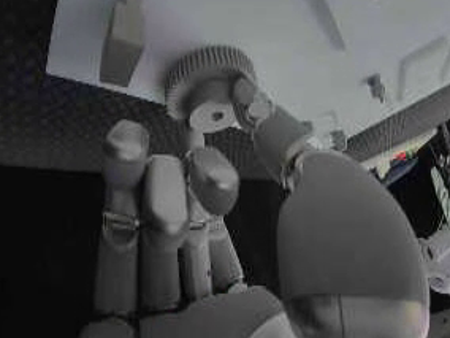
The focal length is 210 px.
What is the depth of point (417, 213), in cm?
233.3
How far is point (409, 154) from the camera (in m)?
1.447
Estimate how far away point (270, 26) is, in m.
0.107
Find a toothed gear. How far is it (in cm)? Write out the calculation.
Location: (225, 64)
Edges: (167, 98), (244, 54)
Span in the image = sqrt((244 - 167)^2 + (98 - 54)^2) = 89 px
Real span ≈ 4.9 cm
Distance from the camera = focal length * real span / span in the image = 210 * 4.9 / 89 = 11.6 cm
